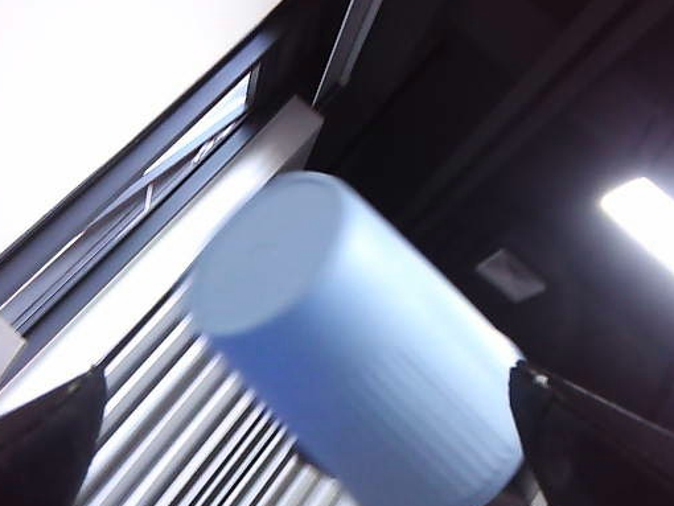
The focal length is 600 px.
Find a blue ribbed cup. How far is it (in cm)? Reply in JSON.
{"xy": [365, 350], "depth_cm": 16.6}
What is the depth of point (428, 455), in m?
0.170
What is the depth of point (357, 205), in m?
0.187
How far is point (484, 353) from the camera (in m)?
0.183
